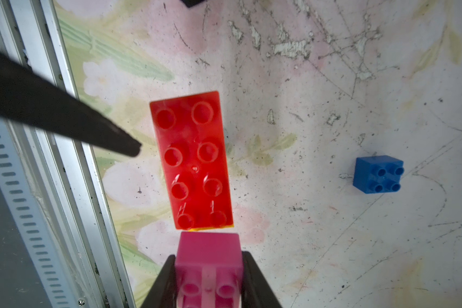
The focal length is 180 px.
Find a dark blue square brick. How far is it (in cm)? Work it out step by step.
Location: (378, 173)
Edge pixels: (377, 156), (379, 192)
Size in the image = sqrt((379 - 377)**2 + (192 - 156)**2) = 36 px
True size ~ 3.5 cm
Distance from the camera = focal length * true size / size in the image = 180 * 3.5 / 36 = 17.5 cm
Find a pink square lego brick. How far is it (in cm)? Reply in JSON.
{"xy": [209, 260], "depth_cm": 8.6}
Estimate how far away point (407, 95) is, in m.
0.180
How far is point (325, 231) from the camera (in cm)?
22.8
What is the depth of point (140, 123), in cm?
20.2
